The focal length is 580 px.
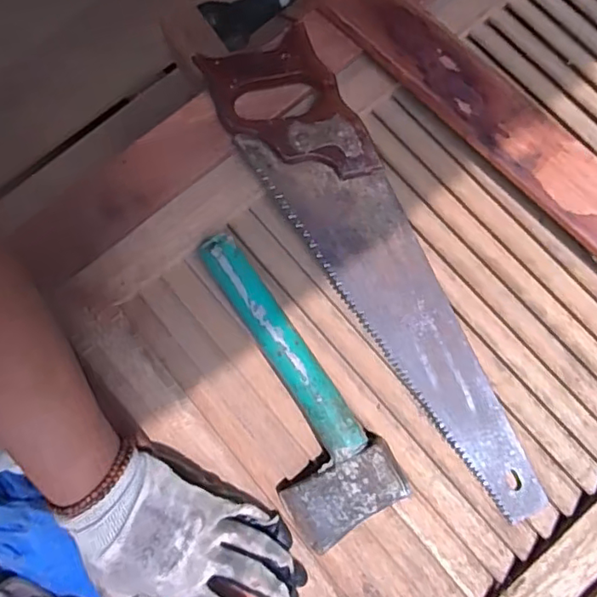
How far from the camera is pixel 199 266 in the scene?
517mm

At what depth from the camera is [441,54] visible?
0.526m

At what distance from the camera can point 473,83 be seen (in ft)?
1.706

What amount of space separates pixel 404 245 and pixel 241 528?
0.875 feet

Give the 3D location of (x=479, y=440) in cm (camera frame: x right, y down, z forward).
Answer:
(14.9, 11.7, 47.3)

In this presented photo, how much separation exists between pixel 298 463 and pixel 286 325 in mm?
117

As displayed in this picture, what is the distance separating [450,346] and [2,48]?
1117mm

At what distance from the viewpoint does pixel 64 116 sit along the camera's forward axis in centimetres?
111.4

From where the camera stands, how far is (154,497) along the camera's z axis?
15.90 inches

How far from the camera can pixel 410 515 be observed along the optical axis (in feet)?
1.540

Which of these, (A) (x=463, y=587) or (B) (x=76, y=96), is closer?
(A) (x=463, y=587)

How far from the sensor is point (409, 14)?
52.8 cm

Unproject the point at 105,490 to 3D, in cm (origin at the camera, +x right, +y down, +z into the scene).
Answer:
(-12.9, 12.8, 38.5)

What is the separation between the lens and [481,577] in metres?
0.453

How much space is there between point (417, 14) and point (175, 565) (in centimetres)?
50.0

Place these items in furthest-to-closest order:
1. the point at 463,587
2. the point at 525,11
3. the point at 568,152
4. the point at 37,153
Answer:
the point at 37,153 > the point at 525,11 > the point at 568,152 > the point at 463,587

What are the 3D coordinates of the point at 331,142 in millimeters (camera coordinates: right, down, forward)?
(29, -137, 507)

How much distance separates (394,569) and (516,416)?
0.524 ft

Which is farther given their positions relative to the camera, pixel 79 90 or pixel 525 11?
pixel 79 90

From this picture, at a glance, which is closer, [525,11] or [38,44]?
[525,11]

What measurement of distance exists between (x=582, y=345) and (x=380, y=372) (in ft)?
0.573

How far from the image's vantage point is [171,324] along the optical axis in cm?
50.9

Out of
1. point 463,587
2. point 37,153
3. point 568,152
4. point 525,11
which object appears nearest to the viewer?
point 463,587
